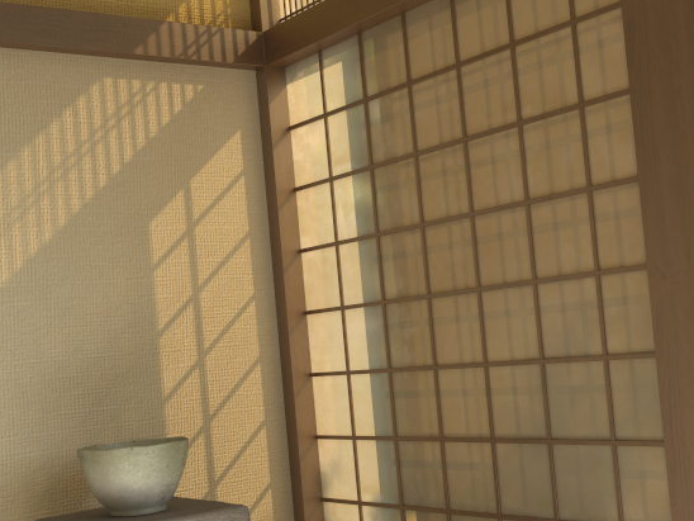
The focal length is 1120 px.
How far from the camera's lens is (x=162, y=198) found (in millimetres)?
4289

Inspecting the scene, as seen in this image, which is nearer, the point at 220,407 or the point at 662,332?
the point at 662,332

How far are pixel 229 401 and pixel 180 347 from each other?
30 cm

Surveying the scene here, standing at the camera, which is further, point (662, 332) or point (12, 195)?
point (12, 195)

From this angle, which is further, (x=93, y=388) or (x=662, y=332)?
(x=93, y=388)

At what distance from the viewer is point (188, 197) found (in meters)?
4.35

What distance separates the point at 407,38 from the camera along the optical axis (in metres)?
3.98

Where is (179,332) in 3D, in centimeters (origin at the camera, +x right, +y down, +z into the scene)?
(-64, 27, 426)

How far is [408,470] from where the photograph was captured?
13.2 ft

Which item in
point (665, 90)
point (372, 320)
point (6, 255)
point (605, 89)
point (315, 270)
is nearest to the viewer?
point (665, 90)

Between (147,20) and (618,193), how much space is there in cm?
197

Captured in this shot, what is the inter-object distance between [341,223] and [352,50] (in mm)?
652

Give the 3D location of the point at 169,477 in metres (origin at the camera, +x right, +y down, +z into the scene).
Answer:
(-0.57, 0.69, 3.56)

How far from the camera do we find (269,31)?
4527mm

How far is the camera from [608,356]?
10.7 ft

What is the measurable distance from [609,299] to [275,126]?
1775mm

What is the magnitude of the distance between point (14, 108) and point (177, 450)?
1363 mm

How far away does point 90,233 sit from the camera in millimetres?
4097

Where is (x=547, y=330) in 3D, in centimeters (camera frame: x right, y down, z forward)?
(62, 22, 347)

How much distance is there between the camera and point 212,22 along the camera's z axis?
451 cm

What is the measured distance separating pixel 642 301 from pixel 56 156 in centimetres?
213

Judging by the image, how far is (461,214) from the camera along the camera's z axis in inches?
148

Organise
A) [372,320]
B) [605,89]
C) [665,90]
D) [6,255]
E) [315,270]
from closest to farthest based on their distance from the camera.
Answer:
[665,90] < [605,89] < [6,255] < [372,320] < [315,270]
